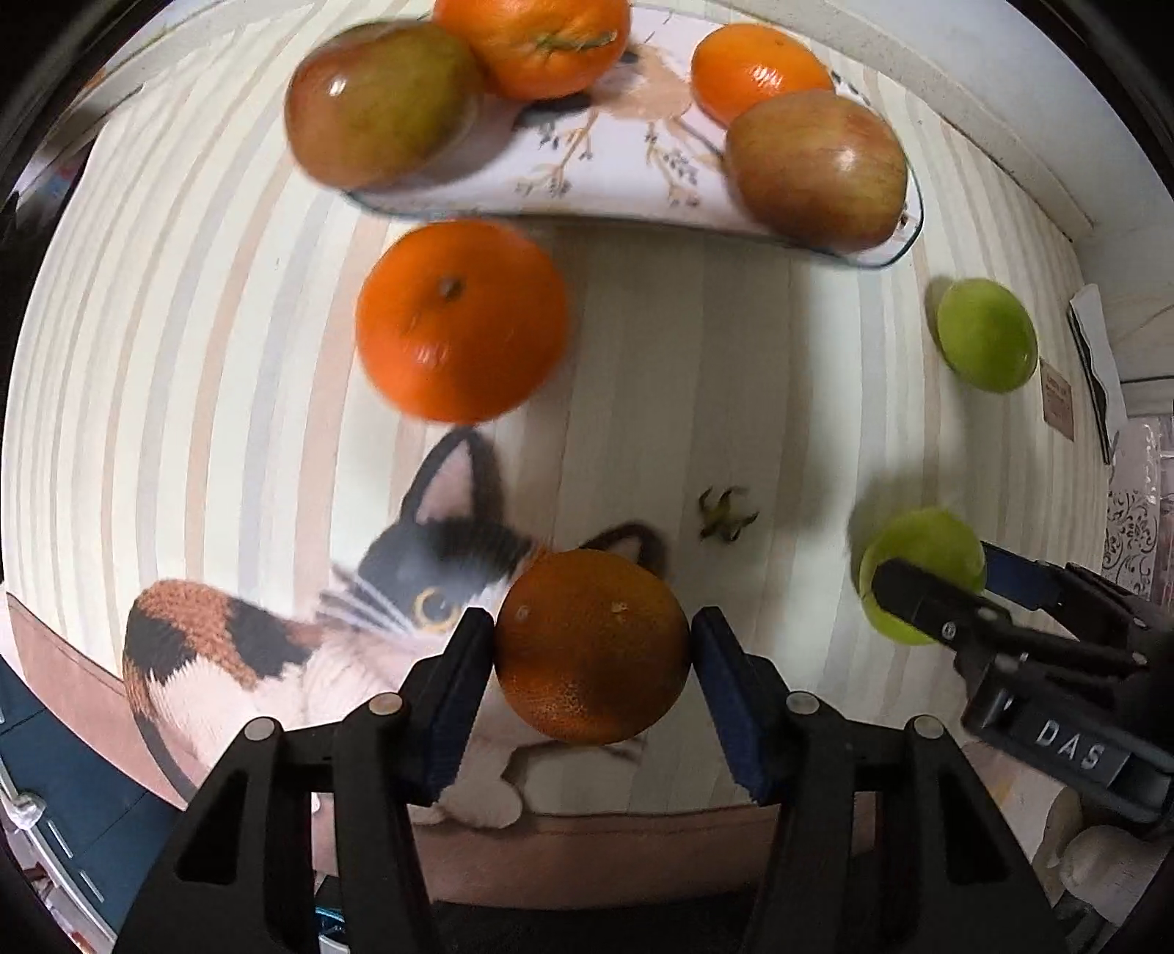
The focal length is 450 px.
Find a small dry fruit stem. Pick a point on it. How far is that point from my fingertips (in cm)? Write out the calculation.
Where the fingertips would meet: pixel (588, 614), depth ~ 13.1 cm
Small dry fruit stem: pixel (723, 514), depth ~ 15.9 cm
Ahead = object depth - fingertip depth = 15.9 - 13.1 = 2.8 cm
Right of the fingertips ~ 4.9 cm
Down from the fingertips ~ -2.9 cm
Distance = sqrt(ahead**2 + right**2 + down**2) = sqrt(2.8**2 + 4.9**2 + (-2.9)**2) = 6.3 cm
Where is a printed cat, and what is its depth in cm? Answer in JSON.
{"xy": [412, 587], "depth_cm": 14.7}
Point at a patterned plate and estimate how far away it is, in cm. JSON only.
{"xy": [608, 169], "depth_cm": 14.2}
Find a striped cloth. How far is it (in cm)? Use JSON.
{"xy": [219, 330], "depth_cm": 13.3}
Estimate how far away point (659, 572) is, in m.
0.157
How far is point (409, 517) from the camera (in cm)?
14.7
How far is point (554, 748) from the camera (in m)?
0.155
